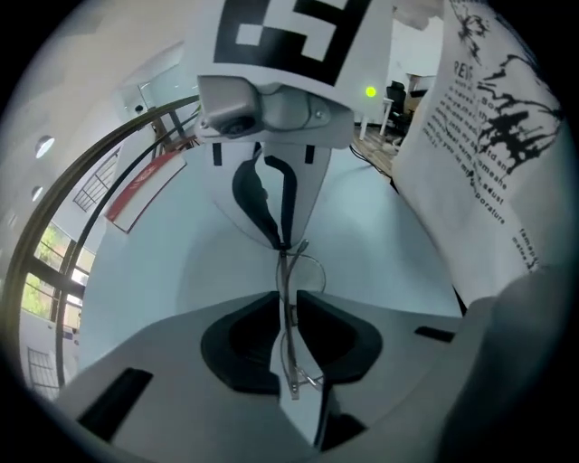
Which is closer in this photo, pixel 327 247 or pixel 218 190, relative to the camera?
pixel 218 190

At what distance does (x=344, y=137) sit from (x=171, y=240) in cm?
28.7

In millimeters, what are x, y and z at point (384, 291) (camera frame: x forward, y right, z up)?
(125, 109, -73)

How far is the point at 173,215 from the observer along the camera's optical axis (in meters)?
0.23

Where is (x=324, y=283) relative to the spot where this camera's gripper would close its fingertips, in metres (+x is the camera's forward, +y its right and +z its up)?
(0.033, 0.033, -0.010)

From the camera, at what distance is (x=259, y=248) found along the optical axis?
7.02 inches

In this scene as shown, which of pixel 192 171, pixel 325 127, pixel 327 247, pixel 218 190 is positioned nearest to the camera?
pixel 325 127

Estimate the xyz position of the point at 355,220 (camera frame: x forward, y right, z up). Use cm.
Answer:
(18.7, 9.9, 1.0)

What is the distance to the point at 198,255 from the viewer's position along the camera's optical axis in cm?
17.9

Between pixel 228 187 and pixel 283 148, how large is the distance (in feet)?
0.18

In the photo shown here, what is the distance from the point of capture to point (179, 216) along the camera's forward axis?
9.05 inches

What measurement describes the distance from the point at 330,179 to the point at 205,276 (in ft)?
0.85

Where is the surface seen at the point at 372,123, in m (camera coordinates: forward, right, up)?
(2.384, 1.942, 2.379)

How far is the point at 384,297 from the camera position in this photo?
0.400 feet

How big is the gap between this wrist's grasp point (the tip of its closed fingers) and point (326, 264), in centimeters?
6.0

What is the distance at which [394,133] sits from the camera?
7.277ft

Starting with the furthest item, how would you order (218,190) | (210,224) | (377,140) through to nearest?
(377,140)
(210,224)
(218,190)

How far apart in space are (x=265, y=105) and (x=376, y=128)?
3808 mm

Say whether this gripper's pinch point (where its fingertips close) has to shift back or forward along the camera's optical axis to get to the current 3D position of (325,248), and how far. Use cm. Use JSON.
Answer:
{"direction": "forward", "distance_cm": 5.8}

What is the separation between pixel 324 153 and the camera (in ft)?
0.31

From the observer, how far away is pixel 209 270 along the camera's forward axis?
0.16 metres

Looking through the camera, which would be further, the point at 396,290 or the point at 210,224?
the point at 210,224

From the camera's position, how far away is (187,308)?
0.14m

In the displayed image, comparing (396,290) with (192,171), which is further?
(192,171)

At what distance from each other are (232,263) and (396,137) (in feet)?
12.19

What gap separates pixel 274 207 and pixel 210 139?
0.498 ft

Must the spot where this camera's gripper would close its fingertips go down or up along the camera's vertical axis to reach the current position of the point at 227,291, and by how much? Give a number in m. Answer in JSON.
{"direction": "down", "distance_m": 0.025}
